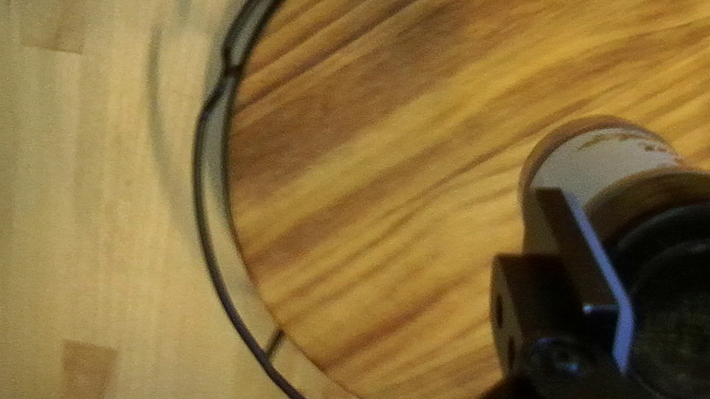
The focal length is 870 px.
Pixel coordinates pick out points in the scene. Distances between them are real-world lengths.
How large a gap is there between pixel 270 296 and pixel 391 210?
65mm

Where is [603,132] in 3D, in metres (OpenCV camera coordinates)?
(0.064, -0.017, 0.223)

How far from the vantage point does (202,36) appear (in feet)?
1.24

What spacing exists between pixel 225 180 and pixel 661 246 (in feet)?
0.80

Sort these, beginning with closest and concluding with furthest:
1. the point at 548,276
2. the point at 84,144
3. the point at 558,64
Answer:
the point at 548,276, the point at 558,64, the point at 84,144

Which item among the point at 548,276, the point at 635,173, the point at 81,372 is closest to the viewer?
the point at 548,276

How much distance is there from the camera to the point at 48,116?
394mm

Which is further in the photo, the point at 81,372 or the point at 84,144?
the point at 81,372

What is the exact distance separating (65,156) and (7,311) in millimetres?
85

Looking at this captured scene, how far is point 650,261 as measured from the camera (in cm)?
14.8

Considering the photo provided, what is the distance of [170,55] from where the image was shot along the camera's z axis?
0.38 metres

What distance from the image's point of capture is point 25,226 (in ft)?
1.34

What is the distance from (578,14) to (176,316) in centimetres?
22.6

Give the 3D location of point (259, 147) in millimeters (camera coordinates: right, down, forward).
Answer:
(-39, -22, 359)

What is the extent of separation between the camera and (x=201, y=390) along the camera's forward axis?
418 mm

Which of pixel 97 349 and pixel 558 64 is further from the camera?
pixel 97 349

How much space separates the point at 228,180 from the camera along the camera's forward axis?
364mm

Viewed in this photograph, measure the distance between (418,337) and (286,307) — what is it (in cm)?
5.8

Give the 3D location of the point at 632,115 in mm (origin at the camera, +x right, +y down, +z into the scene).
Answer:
(108, -33, 340)

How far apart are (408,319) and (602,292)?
0.824ft

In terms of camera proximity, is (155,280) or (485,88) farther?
(155,280)

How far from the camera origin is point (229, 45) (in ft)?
1.08

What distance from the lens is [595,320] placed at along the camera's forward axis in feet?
0.39
